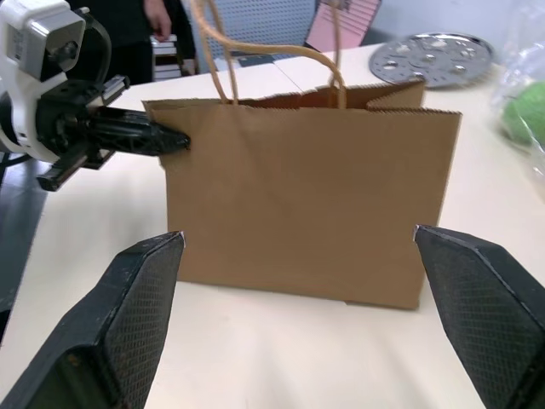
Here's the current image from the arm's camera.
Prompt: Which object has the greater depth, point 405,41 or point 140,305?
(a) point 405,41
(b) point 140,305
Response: (a)

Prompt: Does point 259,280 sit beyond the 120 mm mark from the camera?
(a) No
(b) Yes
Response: (b)

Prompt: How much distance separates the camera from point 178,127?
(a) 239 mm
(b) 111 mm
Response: (a)

